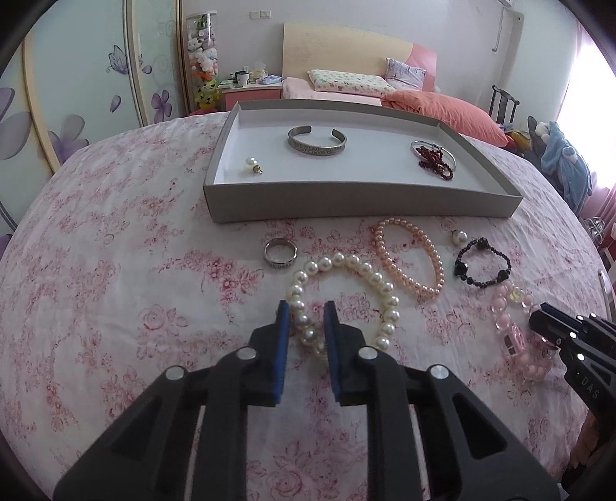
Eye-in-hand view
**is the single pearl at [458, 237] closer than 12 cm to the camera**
No.

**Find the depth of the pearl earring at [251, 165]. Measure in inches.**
From the lens, the pearl earring at [251, 165] is about 8.4 in away.

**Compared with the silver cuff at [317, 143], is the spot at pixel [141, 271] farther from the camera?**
No.

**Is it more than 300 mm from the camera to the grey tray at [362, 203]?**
No.

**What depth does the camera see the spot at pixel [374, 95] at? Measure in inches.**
The spot at pixel [374, 95] has a depth from the camera of 56.5 in.

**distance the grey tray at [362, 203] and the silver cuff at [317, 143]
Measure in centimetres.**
Measured in 3D, the distance from the grey tray at [362, 203] to the silver cuff at [317, 143] is 12.7 cm.

